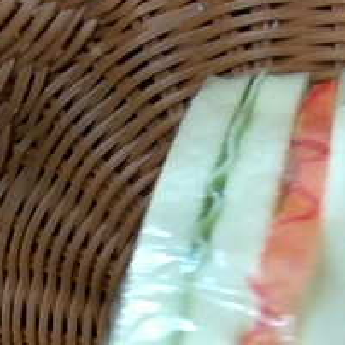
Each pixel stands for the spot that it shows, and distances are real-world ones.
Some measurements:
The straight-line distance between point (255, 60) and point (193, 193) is 6 cm.
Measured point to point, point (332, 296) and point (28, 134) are 11 cm apart.
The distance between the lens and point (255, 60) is 18 cm.
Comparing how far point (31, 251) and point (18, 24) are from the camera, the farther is point (31, 251).
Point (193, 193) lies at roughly 14 cm from the camera.
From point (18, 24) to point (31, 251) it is 7 cm.
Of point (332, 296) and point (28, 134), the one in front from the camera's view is point (332, 296).
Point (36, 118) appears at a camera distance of 20 cm.
